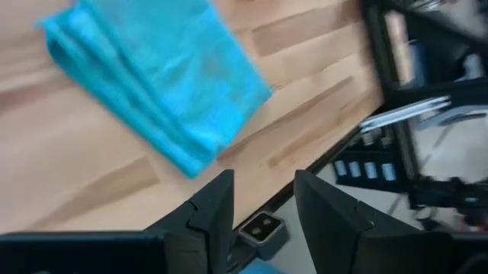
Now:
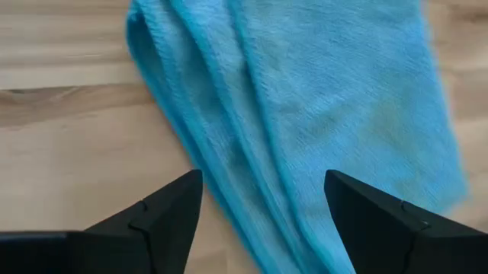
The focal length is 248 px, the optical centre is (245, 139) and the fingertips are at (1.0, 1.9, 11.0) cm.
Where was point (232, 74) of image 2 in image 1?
[114, 59]
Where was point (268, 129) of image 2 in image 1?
[145, 83]
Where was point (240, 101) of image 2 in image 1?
[125, 74]
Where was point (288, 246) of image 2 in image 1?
[181, 145]
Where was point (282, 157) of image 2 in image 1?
[159, 96]
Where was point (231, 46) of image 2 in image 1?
[108, 46]
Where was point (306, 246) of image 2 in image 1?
[189, 141]
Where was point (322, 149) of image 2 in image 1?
[180, 87]
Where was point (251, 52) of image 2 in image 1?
[122, 47]
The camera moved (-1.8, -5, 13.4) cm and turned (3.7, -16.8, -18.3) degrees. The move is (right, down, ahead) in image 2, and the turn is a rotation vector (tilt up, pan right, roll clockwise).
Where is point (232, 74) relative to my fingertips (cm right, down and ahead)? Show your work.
In image 1: (114, 59)
Lens distortion: small, but the point shifts too little to triangulate reliably
Depth by eye ≈ 12.3 cm
Right of the camera = (x − centre x) × depth ÷ focal length = (232 − 245) × 12.3 ÷ 248 = -0.6 cm
Down from the camera = (y − centre y) × depth ÷ focal length = (74 − 139) × 12.3 ÷ 248 = -3.2 cm
Offset = (right, down, depth) − fingertips = (-0.6, -3.2, 12.3) − (1.0, 1.9, 11.0) = (-1.6, -5.1, 1.3) cm
Between the fingers? no
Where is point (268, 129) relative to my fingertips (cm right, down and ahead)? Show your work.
In image 1: (145, 83)
Lens distortion: small
Without the rotation = (145, 83) rotated by (-3.7, 16.8, 18.3) degrees = (240, 87)
Disparity in y = 87 − 129 = -42 px
Pixels from centre = 87 − 139 = -52 px
Depth = (focal length × move down − pixels from centre × move ahead) ÷ disparity = (248 × (-5) − (-52) × 13.4) ÷ (-42) = (-1240 − (-696.8)) ÷ (-42) = -543.2 ÷ (-42) = 12.9 cm
Right of the camera = (x − centre x) × depth ÷ focal length = (268 − 245) × 12.9 ÷ 248 = 1.2 cm
Down from the camera = (y − centre y) × depth ÷ focal length = (129 − 139) × 12.9 ÷ 248 = -0.5 cm
Offset = (right, down, depth) − fingertips = (1.2, -0.5, 12.9) − (1.0, 1.9, 11.0) = (0.2, -2.4, 1.9) cm
Between the fingers? no
